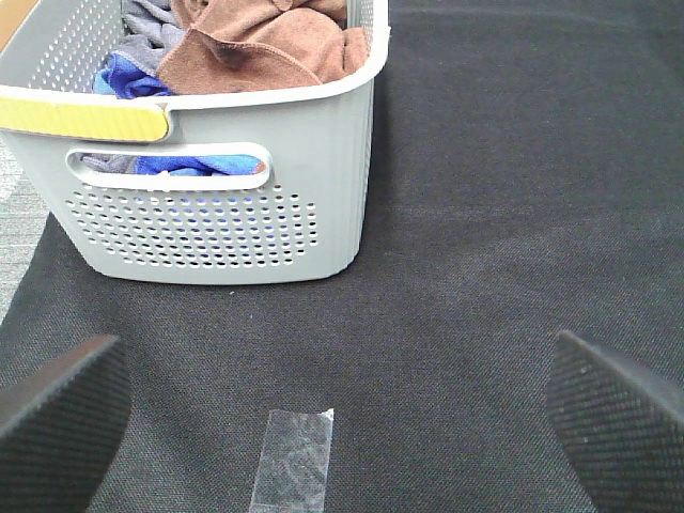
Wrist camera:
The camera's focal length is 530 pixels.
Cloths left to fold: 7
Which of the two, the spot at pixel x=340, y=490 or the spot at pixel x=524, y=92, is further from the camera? spot at pixel x=524, y=92
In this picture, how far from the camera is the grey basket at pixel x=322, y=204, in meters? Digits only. 0.362
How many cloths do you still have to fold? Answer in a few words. 7 cloths
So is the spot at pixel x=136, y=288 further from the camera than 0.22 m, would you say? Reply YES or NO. YES
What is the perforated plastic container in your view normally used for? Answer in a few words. Holding laundry or other items
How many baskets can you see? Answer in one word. One
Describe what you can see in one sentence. A grey plastic basket holding brown, blue and grey cloths sits on a dark fabric surface, with a strip of clear tape in front of it and ridged gripper fingers at the lower edges of the view.
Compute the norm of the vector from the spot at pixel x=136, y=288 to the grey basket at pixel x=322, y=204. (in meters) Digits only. 0.183
